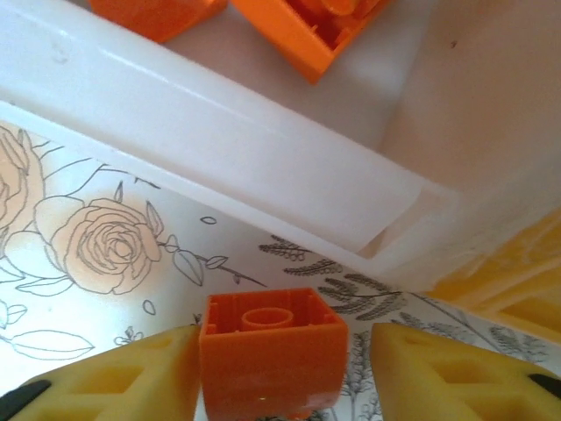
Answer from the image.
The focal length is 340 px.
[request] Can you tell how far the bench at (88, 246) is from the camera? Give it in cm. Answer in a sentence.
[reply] The range from the camera to the bench at (88, 246) is 9.4 centimeters.
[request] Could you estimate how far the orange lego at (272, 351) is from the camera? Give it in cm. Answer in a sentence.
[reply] Measured from the camera, the orange lego at (272, 351) is 7.3 centimeters away.
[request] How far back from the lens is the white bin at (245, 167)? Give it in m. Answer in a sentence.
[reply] In this image, the depth of the white bin at (245, 167) is roughly 0.061 meters.
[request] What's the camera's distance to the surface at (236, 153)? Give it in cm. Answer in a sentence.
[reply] Looking through the camera, the surface at (236, 153) is about 6.0 centimeters away.
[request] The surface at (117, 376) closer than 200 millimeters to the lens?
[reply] Yes.
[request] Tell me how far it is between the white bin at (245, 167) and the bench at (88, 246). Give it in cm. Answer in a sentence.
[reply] As the crow flies, the white bin at (245, 167) to the bench at (88, 246) is 6.0 centimeters.
